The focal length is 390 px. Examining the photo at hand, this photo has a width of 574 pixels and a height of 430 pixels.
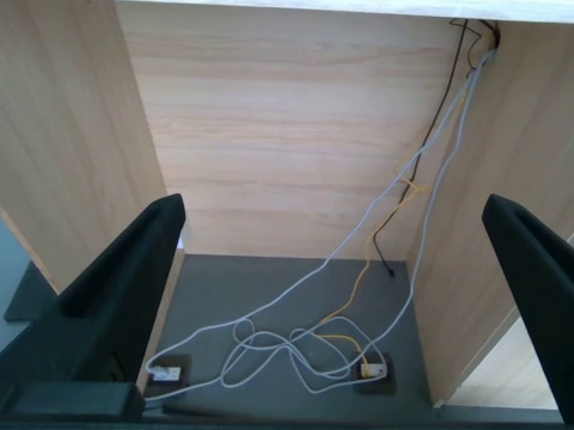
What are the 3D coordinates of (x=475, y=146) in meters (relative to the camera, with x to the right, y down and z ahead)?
(0.392, -0.142, 0.821)

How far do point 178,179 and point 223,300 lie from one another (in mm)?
372

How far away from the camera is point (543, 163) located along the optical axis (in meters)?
0.60

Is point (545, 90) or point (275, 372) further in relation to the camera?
point (275, 372)

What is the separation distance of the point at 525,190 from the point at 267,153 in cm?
58.7

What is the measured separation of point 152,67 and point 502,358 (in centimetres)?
92.2

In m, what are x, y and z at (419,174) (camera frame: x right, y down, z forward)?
(0.341, -0.101, 1.023)

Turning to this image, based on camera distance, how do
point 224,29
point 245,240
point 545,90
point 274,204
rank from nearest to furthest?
point 545,90 → point 224,29 → point 274,204 → point 245,240

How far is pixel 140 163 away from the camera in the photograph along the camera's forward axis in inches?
36.95

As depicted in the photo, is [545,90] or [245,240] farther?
[245,240]

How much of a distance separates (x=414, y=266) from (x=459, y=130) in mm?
450

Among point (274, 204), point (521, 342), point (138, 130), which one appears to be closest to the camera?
point (521, 342)

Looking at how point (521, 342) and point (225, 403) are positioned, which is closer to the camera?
point (521, 342)

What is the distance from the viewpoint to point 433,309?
1.02m

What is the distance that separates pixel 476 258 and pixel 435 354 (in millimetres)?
324

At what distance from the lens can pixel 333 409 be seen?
39.43 inches

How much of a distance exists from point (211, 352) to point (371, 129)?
718 mm

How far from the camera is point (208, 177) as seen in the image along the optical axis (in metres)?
1.08

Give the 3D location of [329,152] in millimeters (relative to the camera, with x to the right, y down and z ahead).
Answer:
(107, -153, 1001)

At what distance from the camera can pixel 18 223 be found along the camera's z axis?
56.2 cm

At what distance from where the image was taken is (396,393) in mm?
1017

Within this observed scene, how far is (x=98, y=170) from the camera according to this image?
29.41 inches

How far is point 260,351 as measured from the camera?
3.573 ft
